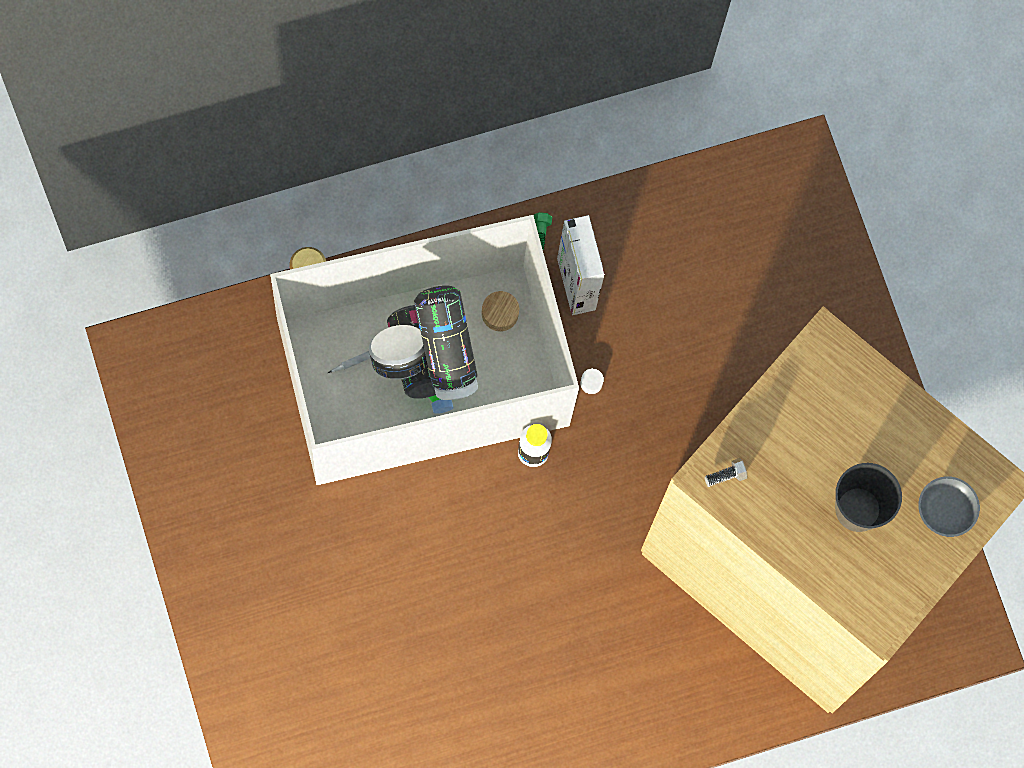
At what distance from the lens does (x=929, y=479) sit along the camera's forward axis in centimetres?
356.7

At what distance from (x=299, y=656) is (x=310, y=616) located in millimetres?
60

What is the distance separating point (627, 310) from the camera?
4.09m

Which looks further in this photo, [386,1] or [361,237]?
[361,237]

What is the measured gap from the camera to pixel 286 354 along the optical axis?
3999 mm

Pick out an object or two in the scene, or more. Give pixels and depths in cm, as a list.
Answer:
- cap (592, 381): 403.9 cm
- box (580, 265): 391.8 cm

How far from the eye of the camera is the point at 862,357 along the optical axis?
3606 millimetres

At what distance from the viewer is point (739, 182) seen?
13.624 feet

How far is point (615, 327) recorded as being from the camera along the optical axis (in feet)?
13.40

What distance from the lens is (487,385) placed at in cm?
405.1

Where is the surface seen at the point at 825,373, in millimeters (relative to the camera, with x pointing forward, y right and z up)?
(3598, 410, 14)

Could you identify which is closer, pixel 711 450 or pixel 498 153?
pixel 711 450

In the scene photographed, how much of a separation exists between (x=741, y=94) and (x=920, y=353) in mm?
562

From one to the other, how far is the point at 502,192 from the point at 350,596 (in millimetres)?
1094

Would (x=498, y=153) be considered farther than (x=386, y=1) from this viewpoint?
Yes

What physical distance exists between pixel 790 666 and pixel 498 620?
1.391 feet

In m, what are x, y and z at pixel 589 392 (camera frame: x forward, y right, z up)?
(4.051, 0.114, -0.013)

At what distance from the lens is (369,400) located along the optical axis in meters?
4.04
